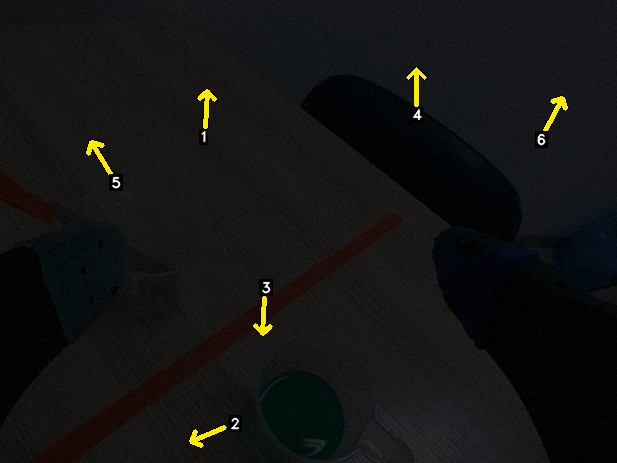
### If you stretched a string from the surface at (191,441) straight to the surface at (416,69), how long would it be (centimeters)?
It comes to 97.6 cm.

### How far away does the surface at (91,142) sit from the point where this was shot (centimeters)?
Looks like 50.2 cm.

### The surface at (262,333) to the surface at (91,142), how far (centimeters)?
Somewhere around 35.2 cm.

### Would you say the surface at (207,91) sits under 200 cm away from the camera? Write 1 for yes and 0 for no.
1

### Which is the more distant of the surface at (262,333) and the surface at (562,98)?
It's the surface at (562,98).

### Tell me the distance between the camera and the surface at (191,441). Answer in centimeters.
The depth is 31.3 cm.

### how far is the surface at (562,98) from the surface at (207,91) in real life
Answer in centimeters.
roughly 106.5 cm

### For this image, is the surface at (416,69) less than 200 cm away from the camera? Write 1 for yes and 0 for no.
1

